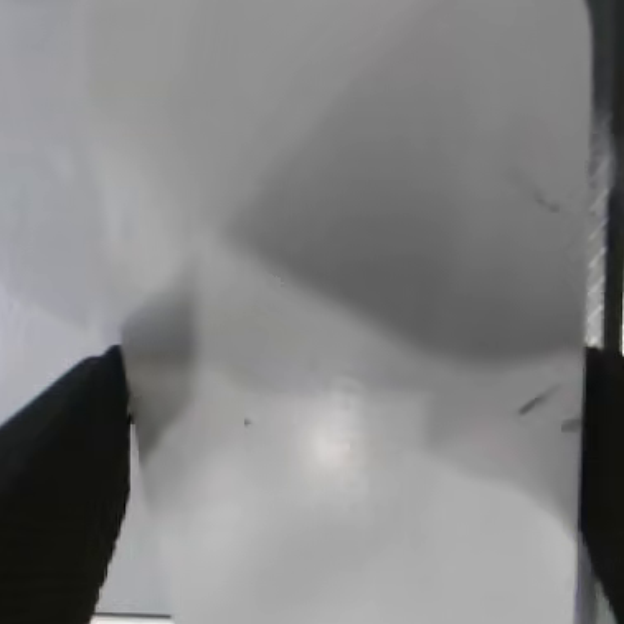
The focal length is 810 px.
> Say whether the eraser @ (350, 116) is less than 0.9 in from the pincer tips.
No
